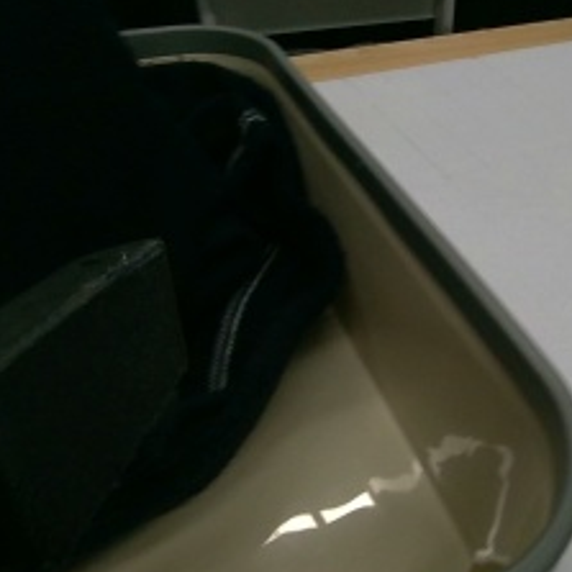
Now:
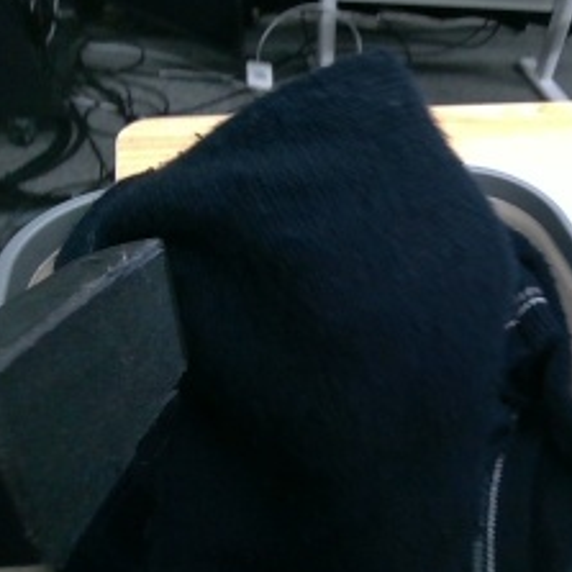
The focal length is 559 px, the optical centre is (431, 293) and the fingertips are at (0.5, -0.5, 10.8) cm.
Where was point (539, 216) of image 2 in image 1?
[264, 61]
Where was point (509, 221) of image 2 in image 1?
[241, 74]
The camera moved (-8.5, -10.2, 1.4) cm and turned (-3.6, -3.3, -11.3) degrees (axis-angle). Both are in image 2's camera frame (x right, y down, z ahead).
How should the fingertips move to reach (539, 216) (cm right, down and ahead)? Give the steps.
Same point in image 1: (264, 61)
Lens distortion: small
Without the rotation = (264, 61) rotated by (3.6, 3.3, 11.3) degrees = (346, -4)
Parallax in y = -4 - 216 = -220 px
Pixels from centre = -4 - 293 = -297 px
Depth = (focal length * move down - pixels from centre * move ahead) / parallax = (559 * (-10.2) - (-297) * 1.4) / (-220) = (-5701.8 - (-415.8)) / (-220) = -5286 / (-220) = 24.0 cm
Right of the camera = (x - centre x) * depth / focal length = (539 - 431) * 24.0 / 559 = 4.6 cm
Down from the camera = (y - centre y) * depth / focal length = (216 - 293) * 24.0 / 559 = -3.3 cm
From the fingertips = (right, down, depth) - fingertips = (4.6, -3.3, 24.0) - (0.5, -0.5, 10.8) = (4.1, -2.8, 13.2) cm
Between the fingers? no
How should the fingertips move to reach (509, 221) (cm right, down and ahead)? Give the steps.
Same point in image 1: (241, 74)
Lens distortion: small
Without the rotation = (241, 74) rotated by (3.6, 3.3, 11.3) degrees = (321, 6)
Parallax in y = 6 - 221 = -215 px
Pixels from centre = 6 - 293 = -287 px
Depth = (focal length * move down - pixels from centre * move ahead) / parallax = (559 * (-10.2) - (-287) * 1.4) / (-215) = (-5701.8 - (-401.8)) / (-215) = -5300 / (-215) = 24.7 cm
Right of the camera = (x - centre x) * depth / focal length = (509 - 431) * 24.7 / 559 = 3.4 cm
Down from the camera = (y - centre y) * depth / focal length = (221 - 293) * 24.7 / 559 = -3.2 cm
From the fingertips = (right, down, depth) - fingertips = (3.4, -3.2, 24.7) - (0.5, -0.5, 10.8) = (2.9, -2.7, 13.9) cm
Between the fingers? no
